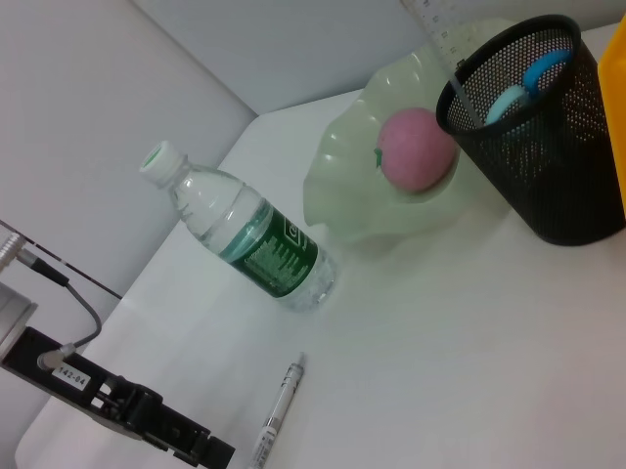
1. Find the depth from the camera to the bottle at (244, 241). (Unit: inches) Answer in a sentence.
In this image, the depth of the bottle at (244, 241) is roughly 17.7 inches.
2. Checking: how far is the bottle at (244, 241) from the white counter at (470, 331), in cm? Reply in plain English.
Straight-line distance, the bottle at (244, 241) to the white counter at (470, 331): 18.3 centimetres.
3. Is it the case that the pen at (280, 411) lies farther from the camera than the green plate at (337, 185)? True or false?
false
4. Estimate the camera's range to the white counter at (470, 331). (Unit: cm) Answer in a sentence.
The white counter at (470, 331) is at a depth of 35.8 centimetres.
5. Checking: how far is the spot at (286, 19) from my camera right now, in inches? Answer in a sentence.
Measured from the camera, the spot at (286, 19) is 27.4 inches away.
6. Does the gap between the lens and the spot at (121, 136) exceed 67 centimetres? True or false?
true
